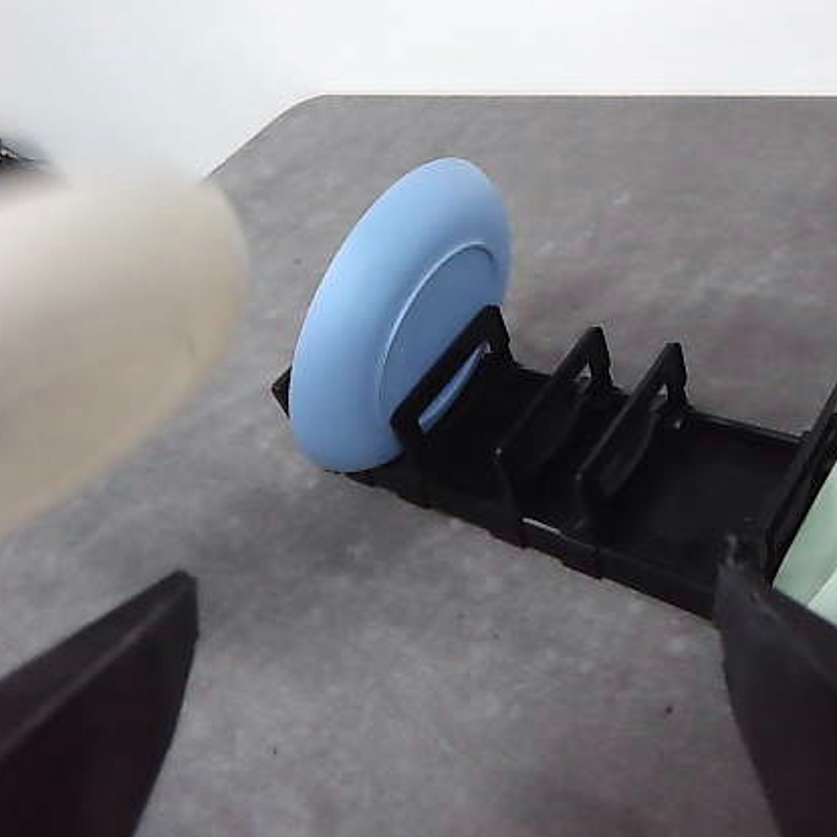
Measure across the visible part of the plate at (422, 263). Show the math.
True span ≈ 18.4 cm
Opposite edges: (302, 448), (486, 178)
Span in the image = √((486 − 302)² + (448 − 178)²) = 327 px
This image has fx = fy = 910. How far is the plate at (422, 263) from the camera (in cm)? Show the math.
Distance = focal length × true span / span in the image = 910 × 18.4 / 327 = 51.2 cm
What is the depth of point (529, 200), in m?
0.788
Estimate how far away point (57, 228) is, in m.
0.330
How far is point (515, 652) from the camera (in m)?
0.473
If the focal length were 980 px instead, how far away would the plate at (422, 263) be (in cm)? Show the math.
Distance = focal length × true span / span in the image = 980 × 18.4 / 327 = 55.1 cm
